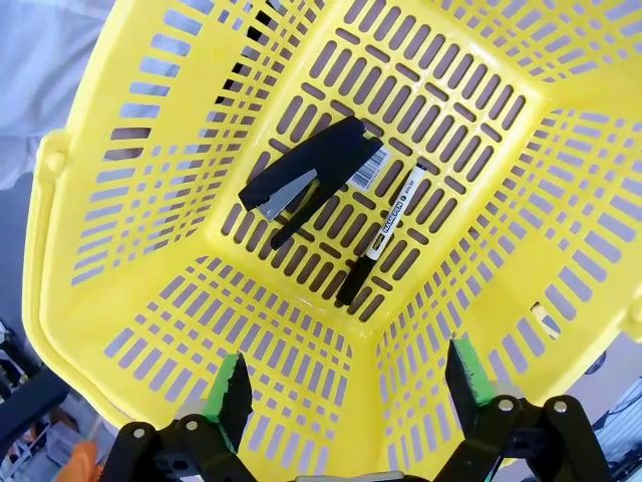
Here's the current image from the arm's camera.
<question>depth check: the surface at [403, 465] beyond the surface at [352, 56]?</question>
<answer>No.</answer>
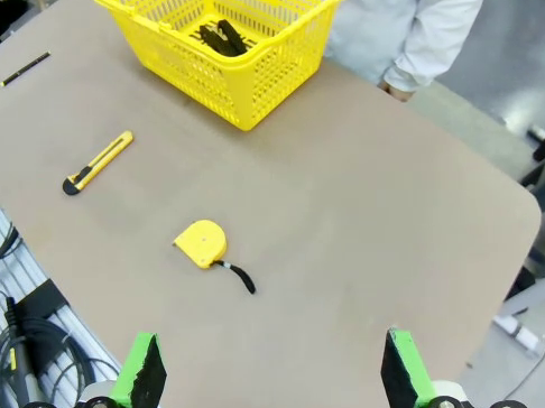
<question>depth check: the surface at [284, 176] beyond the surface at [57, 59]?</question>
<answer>No.</answer>
